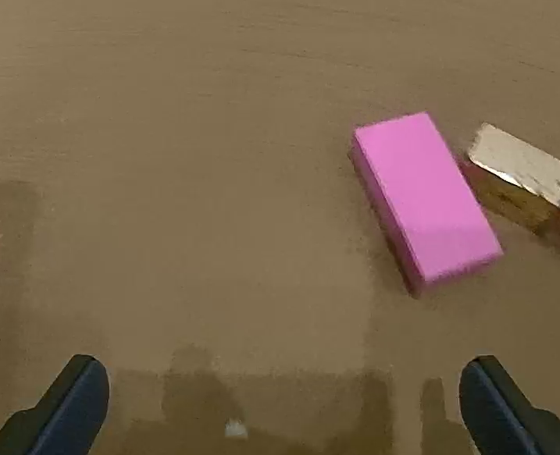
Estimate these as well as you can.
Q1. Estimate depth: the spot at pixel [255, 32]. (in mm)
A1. The depth is 243 mm.

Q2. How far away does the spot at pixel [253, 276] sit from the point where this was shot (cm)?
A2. The depth is 19.0 cm.

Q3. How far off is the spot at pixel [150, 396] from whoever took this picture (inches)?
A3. Estimated at 6.8 in.

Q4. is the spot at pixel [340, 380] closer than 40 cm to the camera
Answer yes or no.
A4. yes

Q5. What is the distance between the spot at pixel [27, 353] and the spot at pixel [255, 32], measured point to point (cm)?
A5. Roughly 19.4 cm.

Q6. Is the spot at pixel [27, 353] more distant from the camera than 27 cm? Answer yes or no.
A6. no

